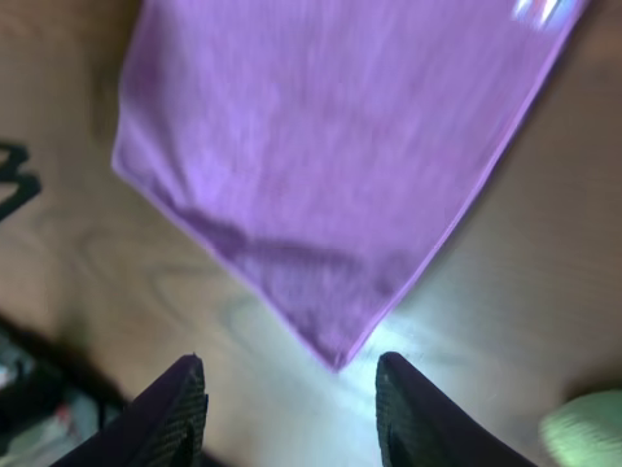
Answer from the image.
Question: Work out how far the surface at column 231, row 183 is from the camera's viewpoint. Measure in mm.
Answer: 337

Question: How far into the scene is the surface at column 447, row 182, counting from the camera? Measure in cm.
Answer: 26.0

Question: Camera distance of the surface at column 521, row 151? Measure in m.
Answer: 0.238

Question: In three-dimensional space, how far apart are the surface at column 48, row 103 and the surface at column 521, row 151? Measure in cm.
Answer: 45.3

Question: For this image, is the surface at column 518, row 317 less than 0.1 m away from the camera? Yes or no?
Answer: no

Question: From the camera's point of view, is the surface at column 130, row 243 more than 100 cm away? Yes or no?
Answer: no

